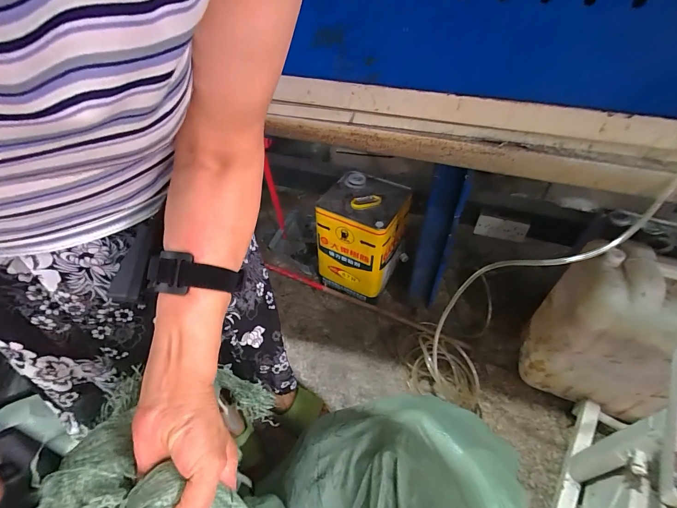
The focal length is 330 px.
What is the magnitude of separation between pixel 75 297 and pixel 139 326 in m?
0.086

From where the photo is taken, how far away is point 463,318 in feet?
3.715

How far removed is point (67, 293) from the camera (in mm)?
341

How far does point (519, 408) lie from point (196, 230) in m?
0.911

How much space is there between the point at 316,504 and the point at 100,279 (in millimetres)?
470

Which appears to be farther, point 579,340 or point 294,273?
point 294,273

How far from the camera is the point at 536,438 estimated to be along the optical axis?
84.0 cm

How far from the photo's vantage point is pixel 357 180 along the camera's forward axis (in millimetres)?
1013

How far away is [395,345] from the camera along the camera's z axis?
39.45 inches

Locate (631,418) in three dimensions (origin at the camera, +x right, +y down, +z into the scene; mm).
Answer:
(709, 398, 793)

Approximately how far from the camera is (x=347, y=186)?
1.008 metres

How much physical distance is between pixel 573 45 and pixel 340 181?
695 mm

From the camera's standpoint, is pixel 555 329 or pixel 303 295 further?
pixel 303 295

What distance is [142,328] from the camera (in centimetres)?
42.0

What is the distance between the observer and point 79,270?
339 millimetres

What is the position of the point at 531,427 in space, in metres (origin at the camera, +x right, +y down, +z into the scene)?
(0.504, 0.454, 0.858)

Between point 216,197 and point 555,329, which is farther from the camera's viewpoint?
point 555,329

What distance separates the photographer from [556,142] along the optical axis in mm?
476

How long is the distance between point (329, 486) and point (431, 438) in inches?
7.60

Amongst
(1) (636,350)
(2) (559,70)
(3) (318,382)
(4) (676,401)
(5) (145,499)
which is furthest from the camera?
(3) (318,382)

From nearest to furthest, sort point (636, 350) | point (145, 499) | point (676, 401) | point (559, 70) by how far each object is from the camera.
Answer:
point (145, 499), point (559, 70), point (676, 401), point (636, 350)

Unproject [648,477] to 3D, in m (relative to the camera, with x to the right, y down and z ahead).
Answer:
(0.525, 0.378, 0.554)

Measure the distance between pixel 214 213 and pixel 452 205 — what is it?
0.620 meters
